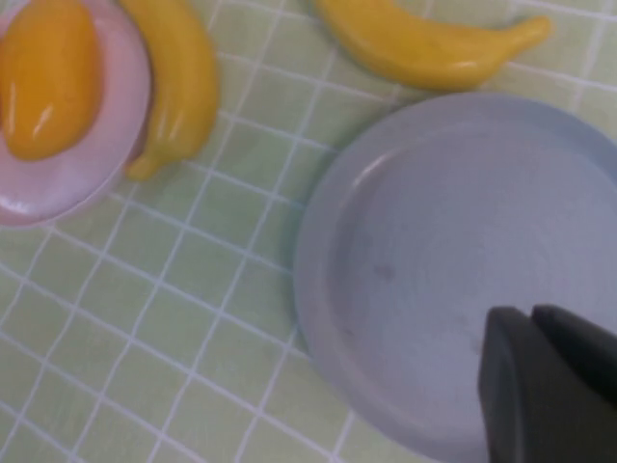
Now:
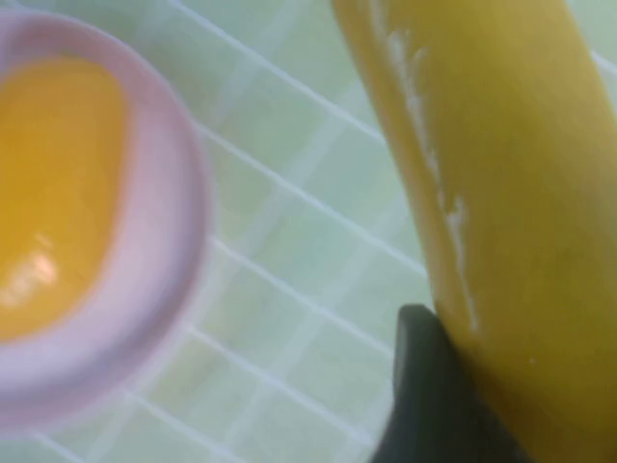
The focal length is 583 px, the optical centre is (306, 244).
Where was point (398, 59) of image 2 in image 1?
out of view
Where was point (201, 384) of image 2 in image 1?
[169, 190]
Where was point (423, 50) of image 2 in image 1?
out of view
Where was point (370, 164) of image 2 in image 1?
[267, 28]
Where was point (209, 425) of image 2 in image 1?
[175, 215]
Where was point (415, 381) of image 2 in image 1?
on the gripper
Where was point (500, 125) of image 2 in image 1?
out of view
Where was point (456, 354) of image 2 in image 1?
on the gripper
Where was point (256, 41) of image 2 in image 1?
out of view
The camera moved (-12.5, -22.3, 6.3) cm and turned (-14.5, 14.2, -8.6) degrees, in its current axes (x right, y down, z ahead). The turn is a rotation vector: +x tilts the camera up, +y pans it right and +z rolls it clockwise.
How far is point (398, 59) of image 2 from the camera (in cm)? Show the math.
In image 1: out of view, so can't triangulate
Estimated depth: about 9.8 cm
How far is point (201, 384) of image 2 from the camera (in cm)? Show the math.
In image 1: (169, 190)
Lens distortion: small
Corrected for the turn = (169, 190) rotated by (14.5, -14.2, 8.6) degrees = (12, -16)
Parallax in y = -16 - 384 = -400 px
Pixels from centre = -16 - 244 = -260 px
Depth = (focal length * move down - pixels from centre * move ahead) / parallax = (583 * (-22.3) - (-260) * 6.3) / (-400) = (-13000.9 - (-1638)) / (-400) = -11362.9 / (-400) = 28.4 cm
